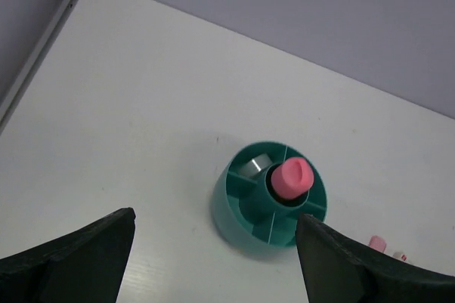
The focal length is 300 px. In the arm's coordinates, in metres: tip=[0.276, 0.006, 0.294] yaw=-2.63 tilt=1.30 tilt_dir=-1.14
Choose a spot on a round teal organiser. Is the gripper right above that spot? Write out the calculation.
Round teal organiser: pixel (254, 222)
Going straight down, the gripper lands at: (158, 275)
Offset right in the image ≈ 0.123 m
Offset up in the image ≈ 0.073 m
Image right, in the arm's axes = (cos(yaw), sin(yaw)) = (cos(-2.63), sin(-2.63)) = (-0.872, -0.490)
Image up, in the arm's axes = (-sin(yaw), cos(yaw)) = (0.490, -0.872)
Move = offset right · image right + offset up · image up = 0.123 · (-0.872, -0.490) + 0.073 · (0.490, -0.872) = (-0.071, -0.124) m
Target = tip + move = (0.276, 0.006) + (-0.071, -0.124) = (0.205, -0.118) m
Length of the move = √((-0.071)² + (-0.124)²) = 0.143 m
Lined up (within 0.02 m)? 0.143 ≥ 0.02, so no
